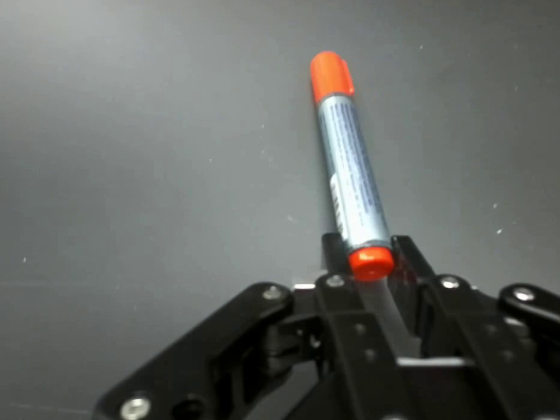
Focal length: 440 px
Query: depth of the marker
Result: 0.186 metres.
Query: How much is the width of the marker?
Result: 0.019 metres.
